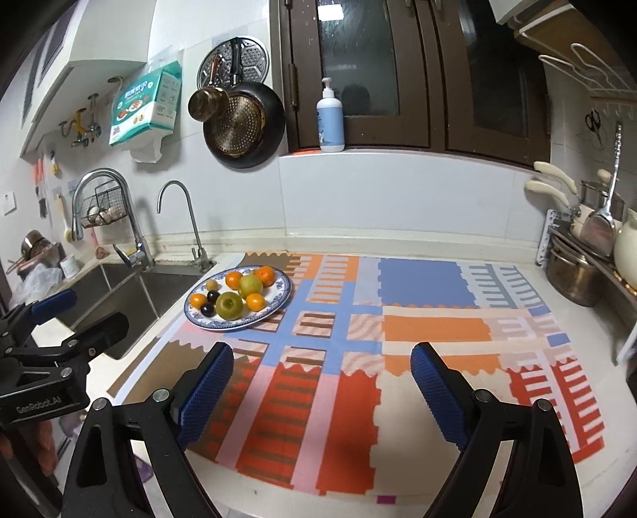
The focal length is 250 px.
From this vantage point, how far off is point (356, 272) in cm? 52.5
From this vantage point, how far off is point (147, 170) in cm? 60.7
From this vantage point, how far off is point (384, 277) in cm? 49.6
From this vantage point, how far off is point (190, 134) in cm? 53.0
